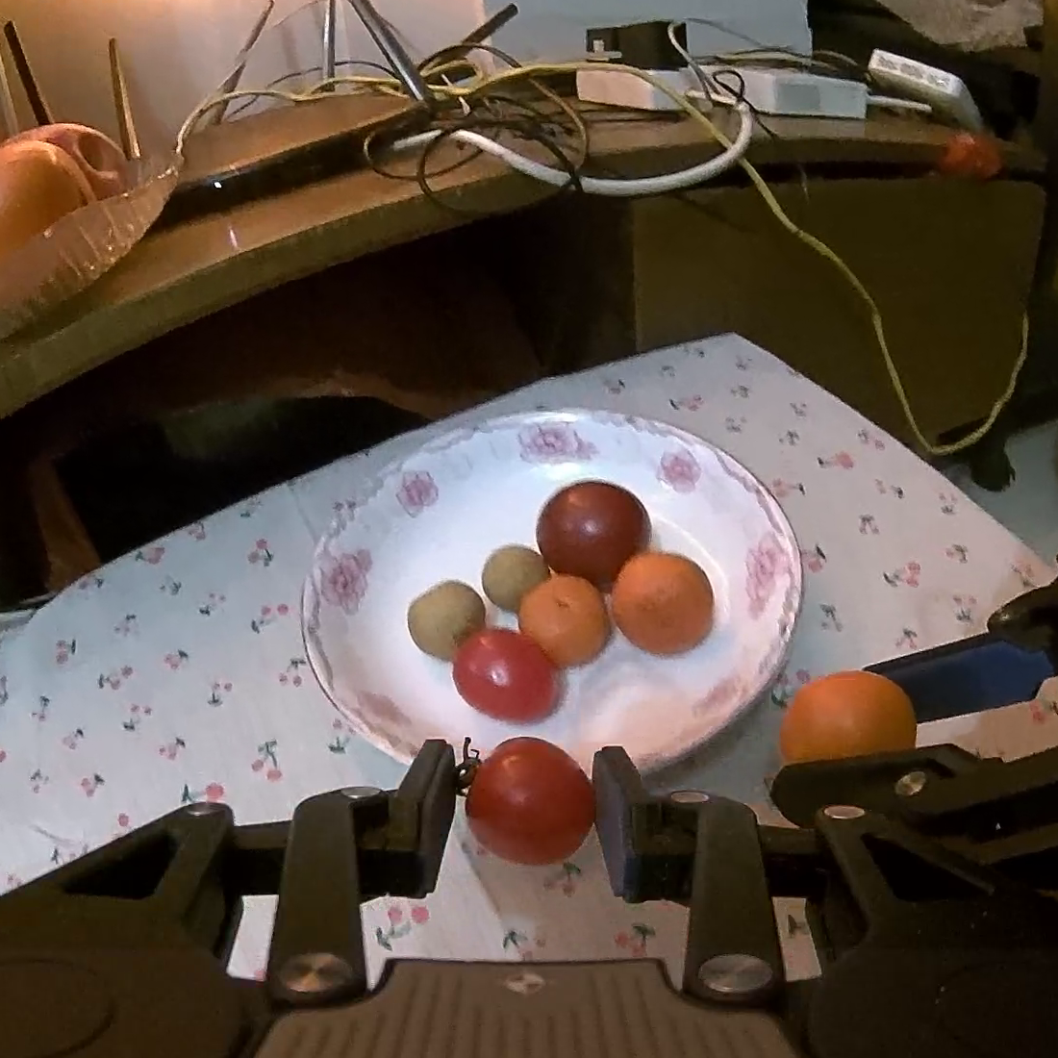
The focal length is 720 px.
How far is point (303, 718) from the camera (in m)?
0.262
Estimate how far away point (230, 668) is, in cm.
28.2
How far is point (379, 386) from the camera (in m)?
0.379
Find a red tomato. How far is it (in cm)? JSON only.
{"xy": [530, 798], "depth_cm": 14.4}
